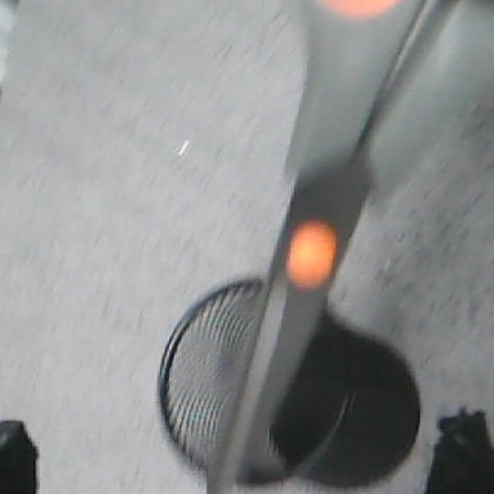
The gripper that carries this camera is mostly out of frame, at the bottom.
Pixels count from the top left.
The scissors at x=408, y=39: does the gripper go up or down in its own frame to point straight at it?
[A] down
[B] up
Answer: B
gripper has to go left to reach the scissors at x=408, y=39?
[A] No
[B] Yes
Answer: A
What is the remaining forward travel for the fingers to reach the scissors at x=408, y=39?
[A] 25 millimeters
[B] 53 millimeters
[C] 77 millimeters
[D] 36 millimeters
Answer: B
